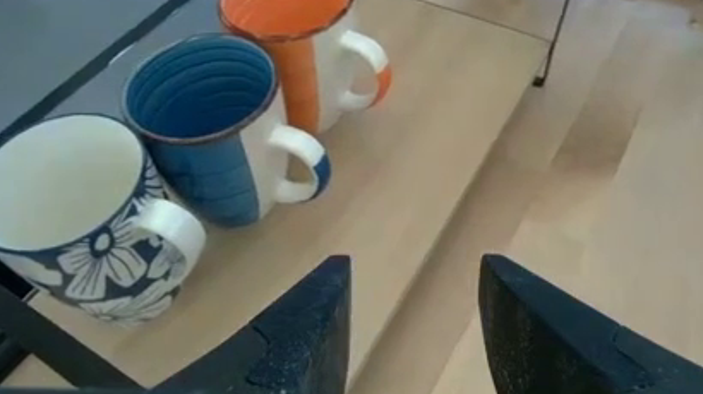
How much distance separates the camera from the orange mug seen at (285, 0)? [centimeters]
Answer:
37.9 centimeters
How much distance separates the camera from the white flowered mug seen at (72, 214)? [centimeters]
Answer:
27.5 centimeters
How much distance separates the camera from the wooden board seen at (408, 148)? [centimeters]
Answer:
40.7 centimeters
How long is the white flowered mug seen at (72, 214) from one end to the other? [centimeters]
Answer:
11.8 centimeters
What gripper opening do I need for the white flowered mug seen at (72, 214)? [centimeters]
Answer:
7.8 centimeters
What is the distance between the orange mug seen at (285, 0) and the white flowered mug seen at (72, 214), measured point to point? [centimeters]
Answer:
19.7 centimeters
